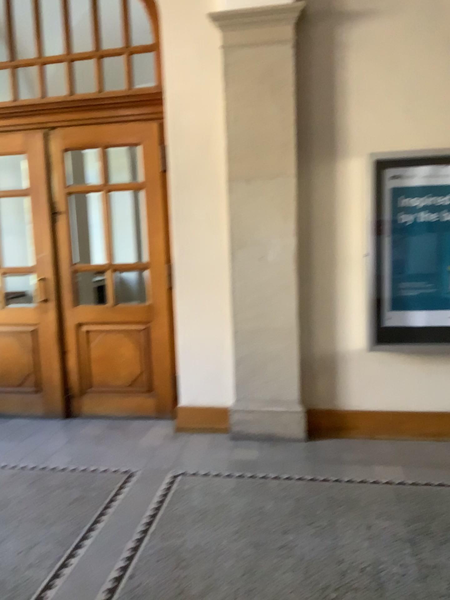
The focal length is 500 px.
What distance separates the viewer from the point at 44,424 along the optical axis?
4.56 metres

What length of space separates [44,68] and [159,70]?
104 centimetres

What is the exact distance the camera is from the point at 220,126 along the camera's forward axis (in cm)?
386

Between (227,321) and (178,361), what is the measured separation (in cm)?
56

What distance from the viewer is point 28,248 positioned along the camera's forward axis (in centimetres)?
459

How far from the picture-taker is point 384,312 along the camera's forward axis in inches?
152

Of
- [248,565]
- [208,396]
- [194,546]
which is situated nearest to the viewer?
[248,565]

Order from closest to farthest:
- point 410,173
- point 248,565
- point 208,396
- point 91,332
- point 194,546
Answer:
point 248,565, point 194,546, point 410,173, point 208,396, point 91,332

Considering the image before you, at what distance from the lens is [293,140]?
12.7 feet

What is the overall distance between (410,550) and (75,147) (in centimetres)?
392

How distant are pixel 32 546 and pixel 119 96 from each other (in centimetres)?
345

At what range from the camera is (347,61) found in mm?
3770

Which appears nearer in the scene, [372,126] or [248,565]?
[248,565]

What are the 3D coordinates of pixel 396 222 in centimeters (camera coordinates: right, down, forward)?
(129, -53, 376)

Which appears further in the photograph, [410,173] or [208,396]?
[208,396]

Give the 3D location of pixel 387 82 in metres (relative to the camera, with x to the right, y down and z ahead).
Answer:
(1.21, -1.57, 3.74)

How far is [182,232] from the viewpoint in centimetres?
411

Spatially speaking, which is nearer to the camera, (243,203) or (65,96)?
(243,203)

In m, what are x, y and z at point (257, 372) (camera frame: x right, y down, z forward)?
(0.27, 0.63, 4.02)

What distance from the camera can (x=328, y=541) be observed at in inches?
105

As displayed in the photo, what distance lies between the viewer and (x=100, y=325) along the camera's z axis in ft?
15.0

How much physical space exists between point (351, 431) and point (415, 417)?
504 millimetres

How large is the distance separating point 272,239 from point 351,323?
904 millimetres
